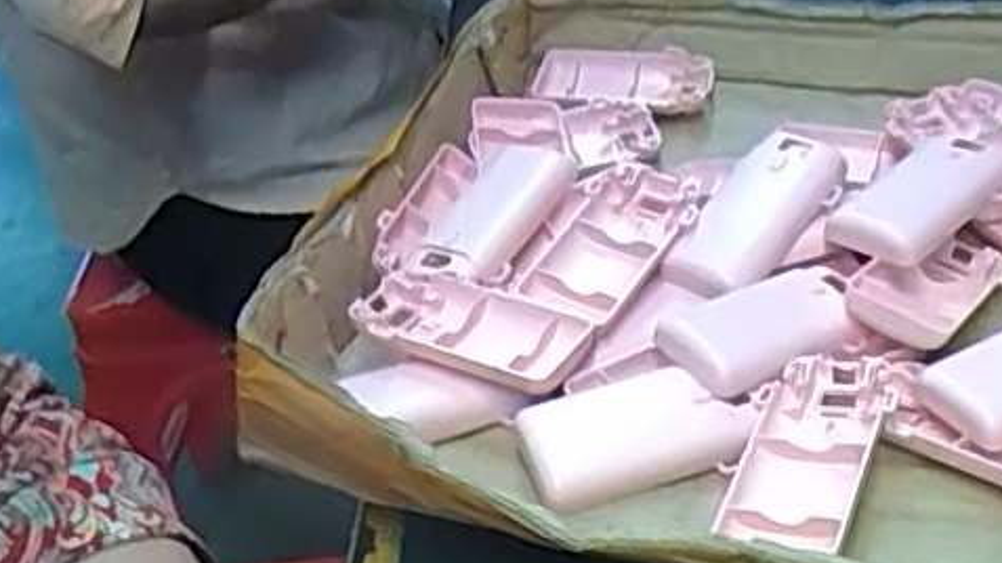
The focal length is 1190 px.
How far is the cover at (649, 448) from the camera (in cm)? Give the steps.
Endpoints: (528, 475), (751, 406)
True size ≈ 8.5 cm
Size in pixels = √((751 - 528)² + (475 - 406)²) = 233 px
Distance from the camera = focal length · true size / size in pixels = 1190 · 8.5 / 233 = 43.4 cm
